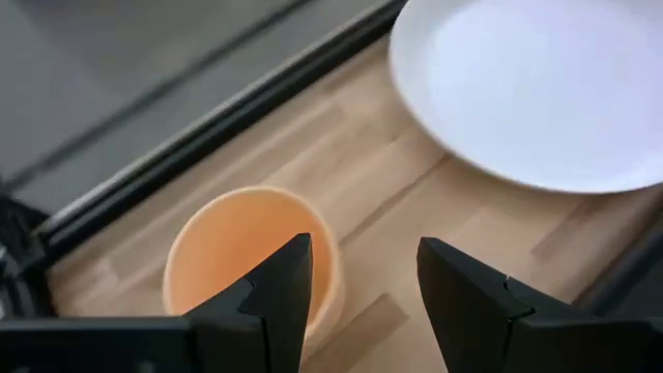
Operator: If a pan meant to centre the plate at (528, 76) went the wrong way, which edge of the view would the plate at (528, 76) drift toward, left or right?
Robot: right
Operator: For the part of the plate at (528, 76) to be deleted by the crop, which half of the frame should be trimmed off, right or left?
Robot: right
